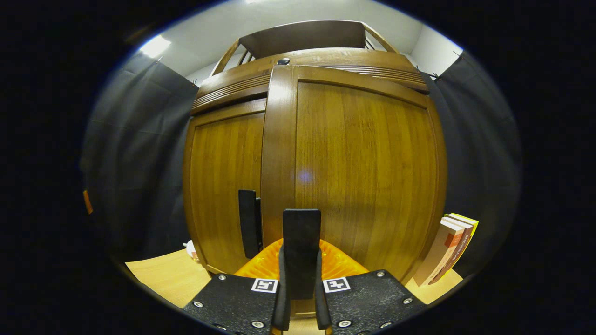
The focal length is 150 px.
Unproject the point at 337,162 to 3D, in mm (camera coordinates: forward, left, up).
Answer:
(161, -43, 11)

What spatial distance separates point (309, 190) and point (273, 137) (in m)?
0.078

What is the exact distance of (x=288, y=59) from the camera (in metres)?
0.233

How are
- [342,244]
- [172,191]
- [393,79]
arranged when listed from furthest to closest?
[172,191] → [393,79] → [342,244]

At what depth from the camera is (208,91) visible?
30.8cm

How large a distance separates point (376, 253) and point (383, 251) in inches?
0.52

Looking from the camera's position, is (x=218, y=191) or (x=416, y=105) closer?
(x=416, y=105)

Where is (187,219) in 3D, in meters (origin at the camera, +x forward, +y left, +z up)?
(0.315, 0.318, -0.157)

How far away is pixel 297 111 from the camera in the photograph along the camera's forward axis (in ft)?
0.528

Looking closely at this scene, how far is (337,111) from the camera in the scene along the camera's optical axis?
0.161 m

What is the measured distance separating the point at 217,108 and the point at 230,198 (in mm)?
250

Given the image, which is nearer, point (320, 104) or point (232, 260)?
point (320, 104)

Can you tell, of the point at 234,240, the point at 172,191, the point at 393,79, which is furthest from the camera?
the point at 172,191

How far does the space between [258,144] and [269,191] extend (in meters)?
0.143

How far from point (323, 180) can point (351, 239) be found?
94 millimetres

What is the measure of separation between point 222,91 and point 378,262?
514mm

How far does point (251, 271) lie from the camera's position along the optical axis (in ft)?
0.260

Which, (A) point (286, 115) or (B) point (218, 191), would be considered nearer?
(A) point (286, 115)

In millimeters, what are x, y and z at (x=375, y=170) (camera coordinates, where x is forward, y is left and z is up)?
(162, -92, 0)

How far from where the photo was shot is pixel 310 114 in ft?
0.528

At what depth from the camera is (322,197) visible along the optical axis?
160 millimetres

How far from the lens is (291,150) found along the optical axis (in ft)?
0.527

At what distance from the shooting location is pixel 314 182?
0.161m
